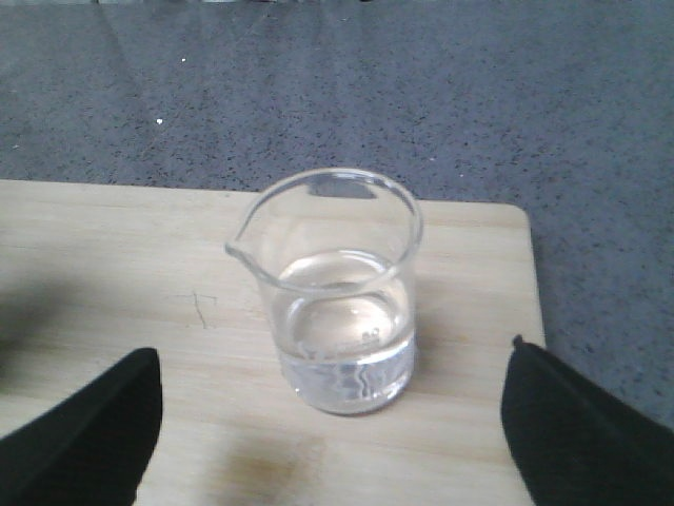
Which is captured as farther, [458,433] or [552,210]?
[552,210]

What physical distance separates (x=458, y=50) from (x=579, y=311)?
264 mm

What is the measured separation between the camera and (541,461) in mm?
101

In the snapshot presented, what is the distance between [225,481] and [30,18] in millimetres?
570

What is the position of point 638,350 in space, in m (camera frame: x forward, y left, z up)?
(0.192, -0.110, -0.040)

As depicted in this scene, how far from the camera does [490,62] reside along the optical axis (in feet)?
1.255

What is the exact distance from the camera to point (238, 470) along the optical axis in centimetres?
15.1

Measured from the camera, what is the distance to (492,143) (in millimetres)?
304

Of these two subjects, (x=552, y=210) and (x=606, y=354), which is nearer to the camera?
(x=606, y=354)

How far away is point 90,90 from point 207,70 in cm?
9.0

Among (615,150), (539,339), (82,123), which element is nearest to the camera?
(539,339)

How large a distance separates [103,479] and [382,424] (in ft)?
0.289

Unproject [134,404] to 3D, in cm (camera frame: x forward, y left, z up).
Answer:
(10.0, 4.0, -3.1)

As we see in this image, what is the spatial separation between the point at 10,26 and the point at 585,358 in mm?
601

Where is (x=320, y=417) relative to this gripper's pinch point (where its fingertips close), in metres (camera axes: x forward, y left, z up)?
(0.044, 0.007, -0.023)

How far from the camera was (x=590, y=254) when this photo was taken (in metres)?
0.230

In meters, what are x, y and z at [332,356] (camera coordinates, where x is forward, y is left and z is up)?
(0.145, 0.002, -0.032)

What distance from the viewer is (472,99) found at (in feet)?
1.132

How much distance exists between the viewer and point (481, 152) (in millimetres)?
299

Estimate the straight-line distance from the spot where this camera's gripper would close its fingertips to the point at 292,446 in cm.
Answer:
5.0

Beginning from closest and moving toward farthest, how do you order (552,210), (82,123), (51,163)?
(552,210) → (51,163) → (82,123)

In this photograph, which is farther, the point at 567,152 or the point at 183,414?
the point at 567,152

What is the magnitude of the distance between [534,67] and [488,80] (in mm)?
38

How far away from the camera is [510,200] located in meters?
0.263

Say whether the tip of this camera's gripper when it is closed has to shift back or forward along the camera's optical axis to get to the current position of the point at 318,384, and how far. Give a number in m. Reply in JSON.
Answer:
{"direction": "forward", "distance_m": 0.036}

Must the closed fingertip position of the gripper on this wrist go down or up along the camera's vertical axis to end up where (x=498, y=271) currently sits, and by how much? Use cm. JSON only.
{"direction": "up", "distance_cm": 2.0}

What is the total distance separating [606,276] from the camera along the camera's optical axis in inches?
8.66
